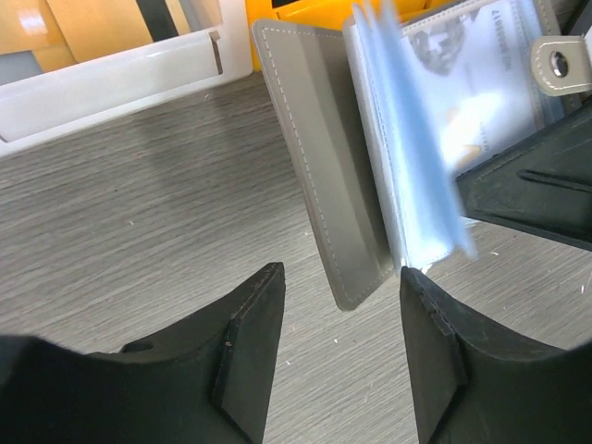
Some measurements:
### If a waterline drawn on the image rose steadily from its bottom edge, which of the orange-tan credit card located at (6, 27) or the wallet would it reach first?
the wallet

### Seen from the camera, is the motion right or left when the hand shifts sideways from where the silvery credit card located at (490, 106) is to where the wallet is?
left

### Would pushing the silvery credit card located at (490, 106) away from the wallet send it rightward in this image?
yes

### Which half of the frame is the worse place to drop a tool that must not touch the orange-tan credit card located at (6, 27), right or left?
left

